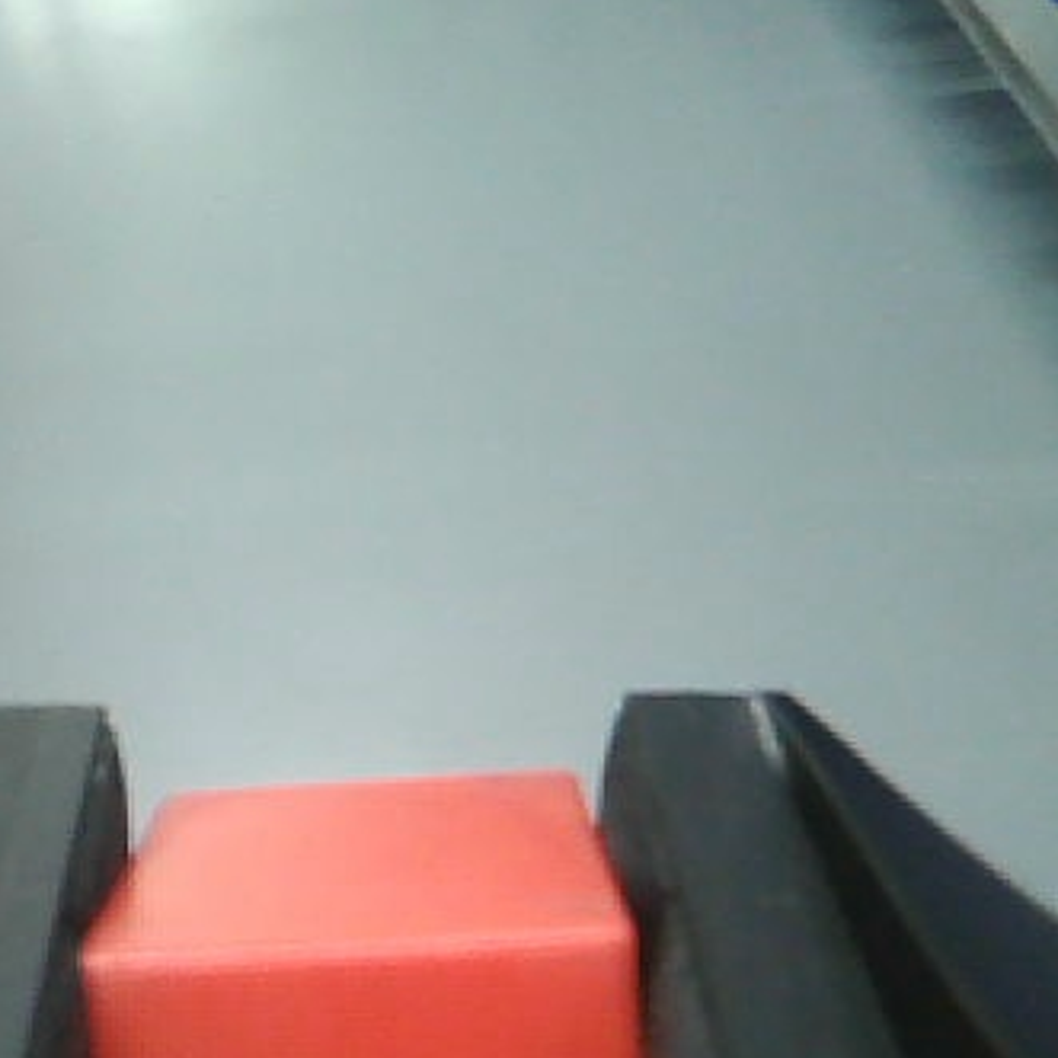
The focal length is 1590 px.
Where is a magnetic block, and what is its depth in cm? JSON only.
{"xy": [369, 1005], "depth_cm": 10.0}
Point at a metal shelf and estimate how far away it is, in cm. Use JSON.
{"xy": [1018, 43], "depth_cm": 150.9}
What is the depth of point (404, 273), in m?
1.837
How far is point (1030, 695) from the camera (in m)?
1.307
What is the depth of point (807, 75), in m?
2.063
